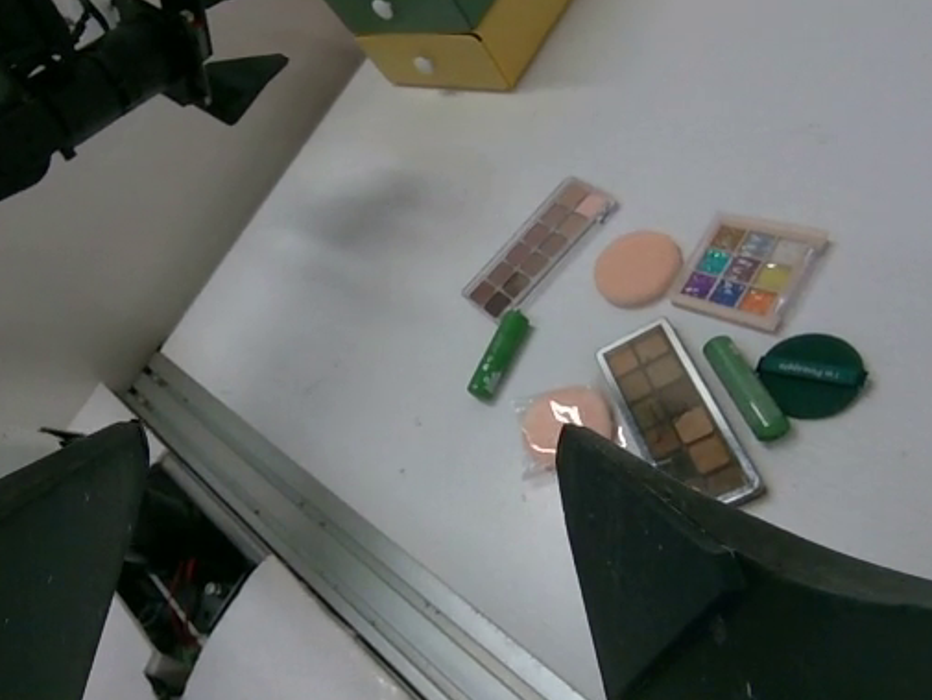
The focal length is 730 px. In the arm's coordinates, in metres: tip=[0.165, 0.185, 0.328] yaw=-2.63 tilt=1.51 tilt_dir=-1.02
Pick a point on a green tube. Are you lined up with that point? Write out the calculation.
Green tube: at (759, 409)
Where the gripper would land if lowered vertically: (739, 692)
Error right in the picture ≈ 0.051 m
Error up in the picture ≈ 0.139 m
Picture right, in the arm's axes = (cos(yaw), sin(yaw)) = (cos(-2.63), sin(-2.63)) = (-0.872, -0.490)
Picture up, in the arm's axes = (-sin(yaw), cos(yaw)) = (0.490, -0.872)
Move = error right × picture right + error up × picture up = 0.051 × (-0.872, -0.490) + 0.139 × (0.490, -0.872) = (0.024, -0.146) m
New position = tip + move = (0.165, 0.185) + (0.024, -0.146) = (0.189, 0.039) m
Distance to move = √(0.024² + (-0.146)²) = 0.148 m
Lined up (within 0.02 m)? 0.148 ≥ 0.02, so no
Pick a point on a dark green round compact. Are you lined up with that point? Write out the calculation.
Dark green round compact: at (812, 372)
Where the gripper would land if lowered vertically: (739, 692)
Error right in the picture ≈ 0.083 m
Error up in the picture ≈ 0.153 m
Picture right, in the arm's axes = (cos(yaw), sin(yaw)) = (cos(-2.63), sin(-2.63)) = (-0.872, -0.490)
Picture up, in the arm's axes = (-sin(yaw), cos(yaw)) = (0.490, -0.872)
Move = error right × picture right + error up × picture up = 0.083 × (-0.872, -0.490) + 0.153 × (0.490, -0.872) = (0.003, -0.174) m
New position = tip + move = (0.165, 0.185) + (0.003, -0.174) = (0.168, 0.011) m
Distance to move = √(0.003² + (-0.174)²) = 0.174 m
Lined up (within 0.02 m)? 0.174 ≥ 0.02, so no
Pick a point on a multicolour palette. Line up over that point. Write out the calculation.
Multicolour palette: at (748, 270)
Where the gripper would land if lowered vertically: (739, 692)
Error right in the picture ≈ 0.072 m
Error up in the picture ≈ 0.236 m
Picture right, in the arm's axes = (cos(yaw), sin(yaw)) = (cos(-2.63), sin(-2.63)) = (-0.872, -0.490)
Picture up, in the arm's axes = (-sin(yaw), cos(yaw)) = (0.490, -0.872)
Move = error right × picture right + error up × picture up = 0.072 × (-0.872, -0.490) + 0.236 × (0.490, -0.872) = (0.053, -0.241) m
New position = tip + move = (0.165, 0.185) + (0.053, -0.241) = (0.218, -0.056) m
Distance to move = √(0.053² + (-0.241)²) = 0.247 m
Lined up before moving (within 0.02 m)? 0.247 ≥ 0.02, so no
